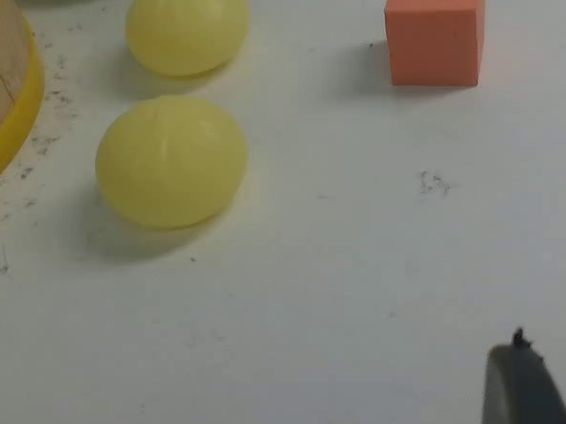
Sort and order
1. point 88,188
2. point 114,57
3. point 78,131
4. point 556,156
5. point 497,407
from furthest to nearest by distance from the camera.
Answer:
point 114,57 > point 78,131 > point 88,188 > point 556,156 > point 497,407

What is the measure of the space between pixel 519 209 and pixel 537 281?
1.24 inches

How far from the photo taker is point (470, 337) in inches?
10.19

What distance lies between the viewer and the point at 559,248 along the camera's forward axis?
0.277 m

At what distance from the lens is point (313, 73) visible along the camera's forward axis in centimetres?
36.7

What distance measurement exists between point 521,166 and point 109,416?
0.162 metres

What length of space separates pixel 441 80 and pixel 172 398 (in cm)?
16.5

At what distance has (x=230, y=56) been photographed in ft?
1.228

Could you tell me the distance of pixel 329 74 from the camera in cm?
36.4

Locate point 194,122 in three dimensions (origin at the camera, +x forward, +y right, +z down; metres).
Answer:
(0.303, -0.031, -0.032)

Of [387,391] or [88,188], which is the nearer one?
[387,391]

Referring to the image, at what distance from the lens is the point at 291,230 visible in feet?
0.997

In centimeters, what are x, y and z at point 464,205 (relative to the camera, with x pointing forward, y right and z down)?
(29.7, 6.2, -0.2)

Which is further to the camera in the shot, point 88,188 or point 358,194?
point 88,188

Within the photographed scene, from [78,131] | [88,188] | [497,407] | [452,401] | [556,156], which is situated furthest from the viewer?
[78,131]

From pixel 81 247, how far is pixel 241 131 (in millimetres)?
79

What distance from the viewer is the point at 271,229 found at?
1.003 feet

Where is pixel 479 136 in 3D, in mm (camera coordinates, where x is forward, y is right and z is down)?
(321, 72, -28)

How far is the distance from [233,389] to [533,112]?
0.505 feet

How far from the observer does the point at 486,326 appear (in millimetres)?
261

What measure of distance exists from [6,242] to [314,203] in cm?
11.8

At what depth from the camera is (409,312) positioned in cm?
26.9

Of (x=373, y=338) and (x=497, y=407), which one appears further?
(x=373, y=338)
